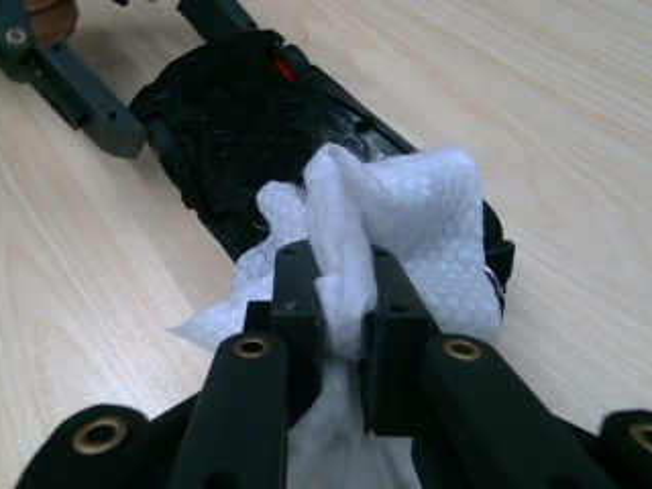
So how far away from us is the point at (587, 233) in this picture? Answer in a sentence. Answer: Its depth is about 160 mm.
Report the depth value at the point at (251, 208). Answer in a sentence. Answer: The depth is 121 mm.
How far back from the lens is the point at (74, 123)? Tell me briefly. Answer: About 141 mm from the camera.
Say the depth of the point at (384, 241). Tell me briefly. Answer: Looks like 105 mm.
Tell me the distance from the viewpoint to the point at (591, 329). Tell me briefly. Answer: 142 mm.
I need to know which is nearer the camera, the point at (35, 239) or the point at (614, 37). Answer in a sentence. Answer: The point at (35, 239) is in front.
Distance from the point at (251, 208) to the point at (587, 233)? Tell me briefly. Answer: Roughly 117 mm in a straight line.
